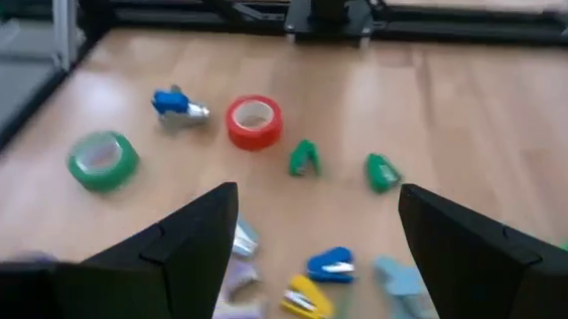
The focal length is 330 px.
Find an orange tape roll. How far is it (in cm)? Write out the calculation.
Pixel: (254, 114)
Edge pixels: (228, 127), (281, 117)
Span in pixels = √((281 - 228)² + (127 - 117)²) = 54 px
Physical span ≈ 5.8 cm
Depth = focal length × physical span / span in pixels = 330 × 5.8 / 54 = 35.4 cm
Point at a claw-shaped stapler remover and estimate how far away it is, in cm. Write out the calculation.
Pixel: (329, 265)
Edge pixels: (307, 264), (352, 264)
Span in pixels = 352 - 307 = 45 px
Physical span ≈ 3.7 cm
Depth = focal length × physical span / span in pixels = 330 × 3.7 / 45 = 27.1 cm
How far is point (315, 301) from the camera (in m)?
0.244
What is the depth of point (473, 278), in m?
0.071
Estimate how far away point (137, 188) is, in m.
0.329
